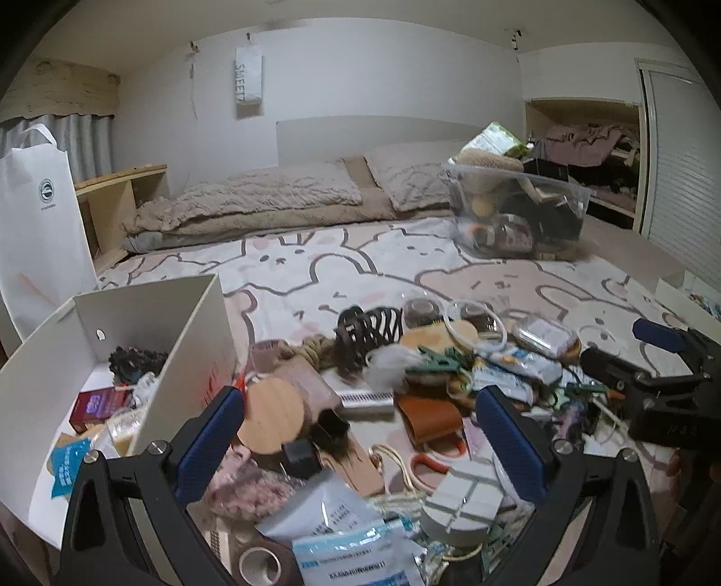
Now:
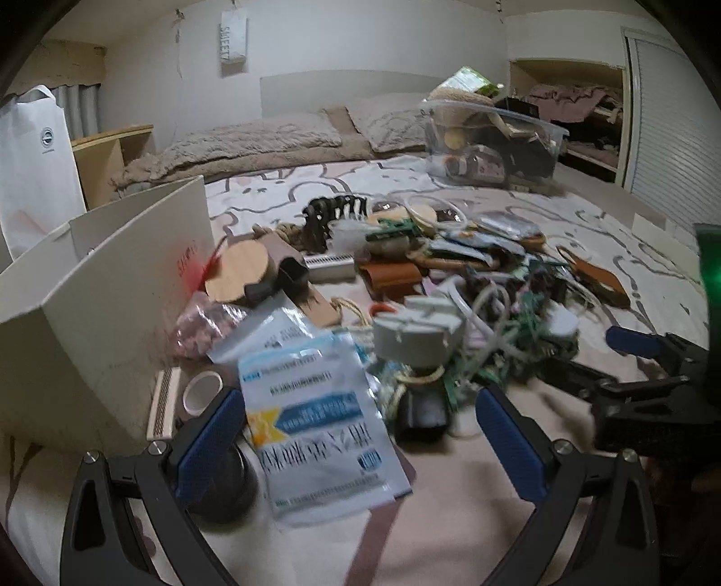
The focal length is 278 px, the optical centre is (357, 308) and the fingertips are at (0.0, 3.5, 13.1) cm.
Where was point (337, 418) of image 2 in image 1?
out of view
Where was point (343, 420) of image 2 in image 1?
out of view
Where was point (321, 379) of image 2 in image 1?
[375, 567]
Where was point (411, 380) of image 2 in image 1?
[454, 559]
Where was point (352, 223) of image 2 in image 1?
[389, 353]
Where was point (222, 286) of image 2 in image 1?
[255, 432]
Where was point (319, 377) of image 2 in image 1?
[374, 565]
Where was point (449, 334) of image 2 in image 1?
[492, 520]
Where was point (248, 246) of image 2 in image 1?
[279, 387]
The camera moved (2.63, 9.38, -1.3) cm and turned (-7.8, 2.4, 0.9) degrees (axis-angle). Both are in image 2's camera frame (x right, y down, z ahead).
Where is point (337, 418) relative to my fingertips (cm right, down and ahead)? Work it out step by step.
Match in image 1: out of view, so can't triangulate
Depth by eye ≈ 12.7 cm
Right of the camera ≈ -1.0 cm
Down from the camera ≈ 5.3 cm
From the fingertips = (right, down, depth) - fingertips = (-1.0, 5.3, 12.7) - (0.0, 3.5, 13.1) = (-1.0, 1.8, -0.4) cm
Would closing now pinch that exact spot? maybe
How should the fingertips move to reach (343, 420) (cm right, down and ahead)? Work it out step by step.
Match in image 1: out of view, so can't triangulate
Depth by eye ≈ 12.8 cm
Right of the camera ≈ -0.7 cm
Down from the camera ≈ 5.4 cm
From the fingertips = (right, down, depth) - fingertips = (-0.7, 5.4, 12.8) - (0.0, 3.5, 13.1) = (-0.7, 1.9, -0.3) cm
Would closing now pinch that exact spot? no
